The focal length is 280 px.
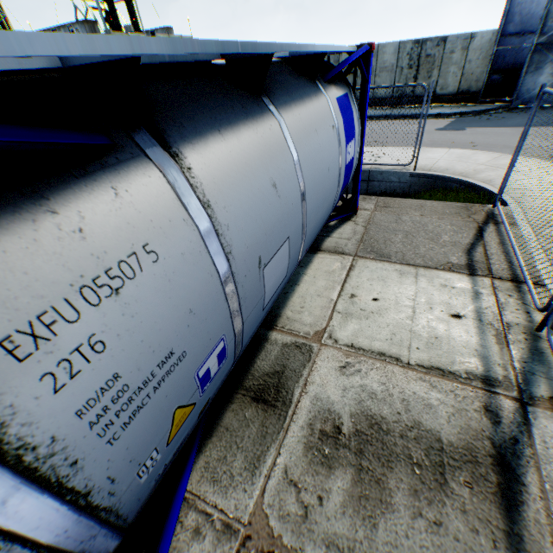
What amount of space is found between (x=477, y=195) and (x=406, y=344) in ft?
18.6

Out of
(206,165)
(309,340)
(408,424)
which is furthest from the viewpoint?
(309,340)

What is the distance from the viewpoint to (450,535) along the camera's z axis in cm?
203

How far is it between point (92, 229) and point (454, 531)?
308 cm

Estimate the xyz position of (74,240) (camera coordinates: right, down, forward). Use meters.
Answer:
(-0.81, -0.14, 1.10)

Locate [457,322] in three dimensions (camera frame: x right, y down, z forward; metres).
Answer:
(2.35, 0.60, 3.59)

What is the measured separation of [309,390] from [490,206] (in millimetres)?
5976

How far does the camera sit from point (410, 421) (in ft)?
8.80

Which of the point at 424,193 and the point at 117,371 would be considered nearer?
the point at 117,371

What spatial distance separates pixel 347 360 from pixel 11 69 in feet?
11.4

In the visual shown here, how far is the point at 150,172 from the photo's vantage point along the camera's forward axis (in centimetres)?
143

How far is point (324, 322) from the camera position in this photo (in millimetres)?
3785

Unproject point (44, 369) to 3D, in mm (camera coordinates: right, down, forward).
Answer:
(-826, 331, 985)

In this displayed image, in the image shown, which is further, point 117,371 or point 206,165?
point 206,165

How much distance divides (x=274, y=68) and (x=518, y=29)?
19883 mm

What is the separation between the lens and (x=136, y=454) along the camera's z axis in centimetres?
140

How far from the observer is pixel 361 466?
2420mm

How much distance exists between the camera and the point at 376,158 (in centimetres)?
965

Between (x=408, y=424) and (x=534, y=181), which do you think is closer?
(x=408, y=424)

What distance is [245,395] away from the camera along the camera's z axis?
304 cm

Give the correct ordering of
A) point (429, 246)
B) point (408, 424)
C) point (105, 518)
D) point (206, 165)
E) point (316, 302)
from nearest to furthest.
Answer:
point (105, 518) < point (206, 165) < point (408, 424) < point (316, 302) < point (429, 246)

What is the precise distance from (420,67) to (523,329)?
65.0 feet

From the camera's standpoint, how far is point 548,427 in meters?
2.54
